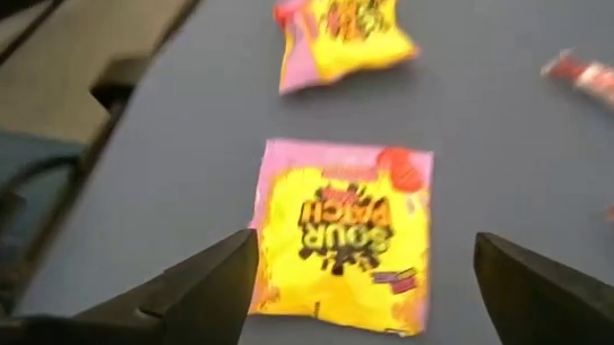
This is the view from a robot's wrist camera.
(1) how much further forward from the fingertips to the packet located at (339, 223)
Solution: 4.0 cm forward.
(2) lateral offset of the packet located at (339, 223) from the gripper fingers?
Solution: I'd say 0.9 cm left.
